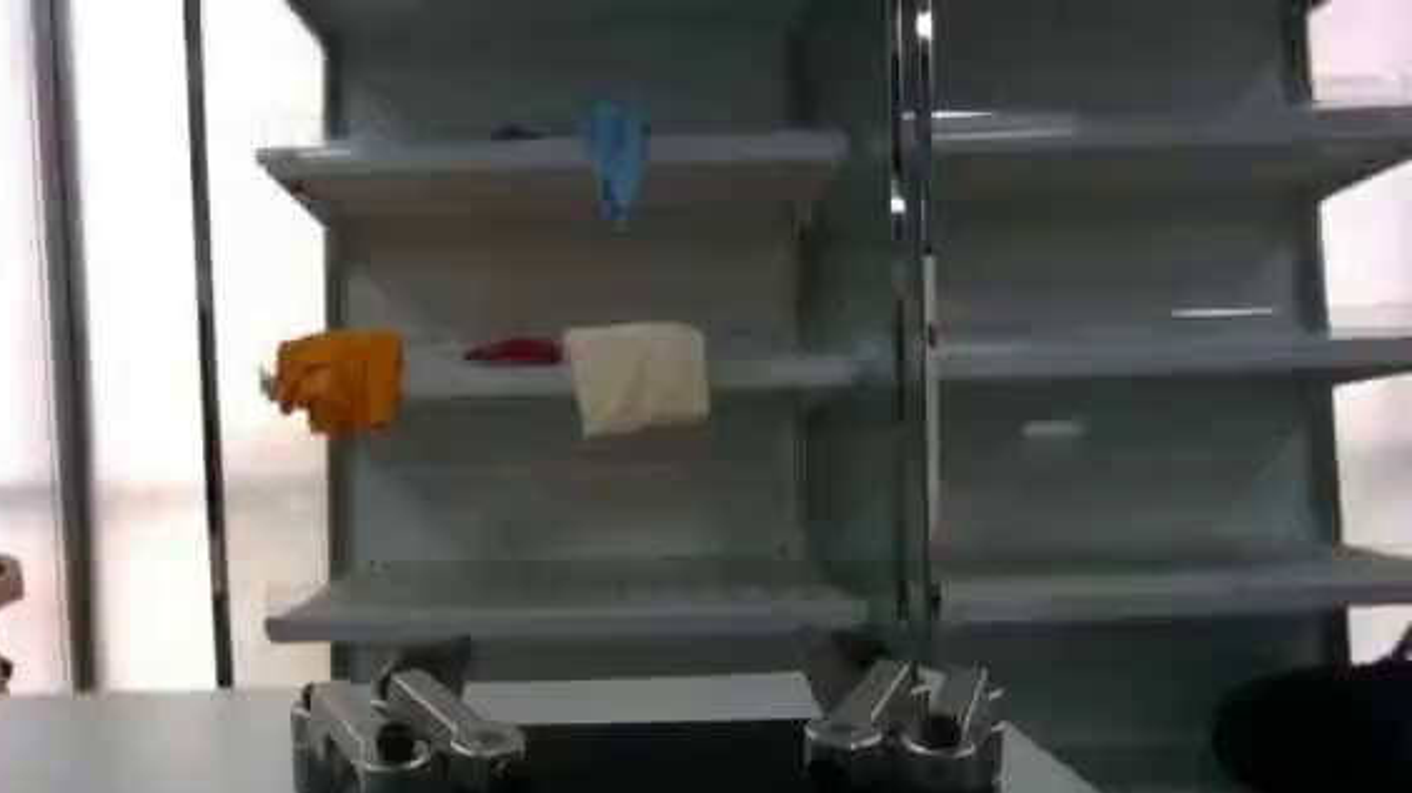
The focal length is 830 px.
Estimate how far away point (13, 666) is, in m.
1.79
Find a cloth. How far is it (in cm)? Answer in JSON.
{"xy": [642, 383], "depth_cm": 120.9}
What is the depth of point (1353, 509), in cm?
154.7
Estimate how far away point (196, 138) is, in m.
1.10
